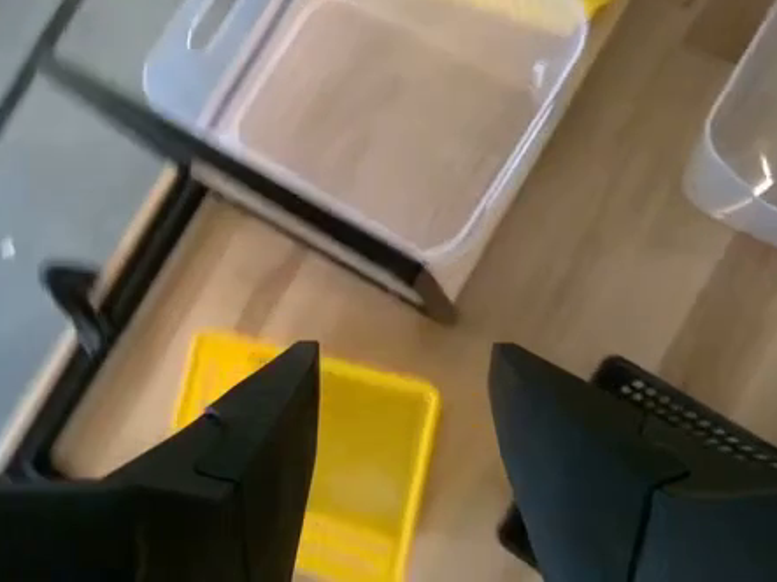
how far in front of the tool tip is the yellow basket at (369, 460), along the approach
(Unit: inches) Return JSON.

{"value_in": 8.2}

